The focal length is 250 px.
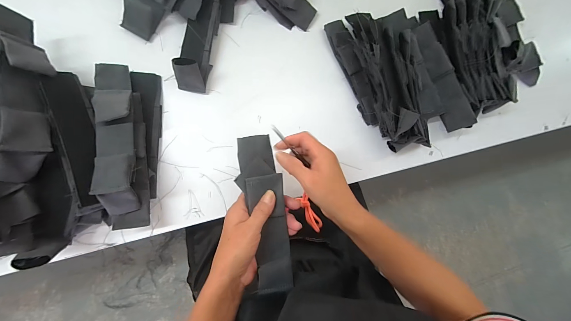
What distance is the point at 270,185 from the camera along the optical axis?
302 mm

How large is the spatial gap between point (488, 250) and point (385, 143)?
1341 millimetres

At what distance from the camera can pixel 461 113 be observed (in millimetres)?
430

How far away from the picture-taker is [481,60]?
0.44m

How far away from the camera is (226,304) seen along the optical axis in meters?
0.27

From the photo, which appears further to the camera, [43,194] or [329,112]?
[329,112]

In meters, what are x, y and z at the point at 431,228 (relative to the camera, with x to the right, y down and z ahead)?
(0.768, 0.360, 1.306)

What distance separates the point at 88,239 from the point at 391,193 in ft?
4.10

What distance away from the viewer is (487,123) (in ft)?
1.62

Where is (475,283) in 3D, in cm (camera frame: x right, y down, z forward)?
(101.4, 65.9, 132.5)

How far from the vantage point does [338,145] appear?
455 mm

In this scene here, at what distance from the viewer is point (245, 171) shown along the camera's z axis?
0.30 m

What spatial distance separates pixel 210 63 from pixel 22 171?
286 mm

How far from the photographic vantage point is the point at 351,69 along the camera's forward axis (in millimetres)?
439

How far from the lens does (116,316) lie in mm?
1104

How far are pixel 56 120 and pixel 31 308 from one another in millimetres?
1313

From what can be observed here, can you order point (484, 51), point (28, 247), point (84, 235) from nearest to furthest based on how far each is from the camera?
point (28, 247) < point (84, 235) < point (484, 51)

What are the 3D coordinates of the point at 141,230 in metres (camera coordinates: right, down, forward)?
(-0.228, 0.110, 0.393)

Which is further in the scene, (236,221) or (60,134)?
(60,134)

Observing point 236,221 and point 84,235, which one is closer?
point 236,221

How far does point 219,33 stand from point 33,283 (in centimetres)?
137.6

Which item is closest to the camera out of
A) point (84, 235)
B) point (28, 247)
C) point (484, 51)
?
point (28, 247)

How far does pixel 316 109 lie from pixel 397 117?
134mm
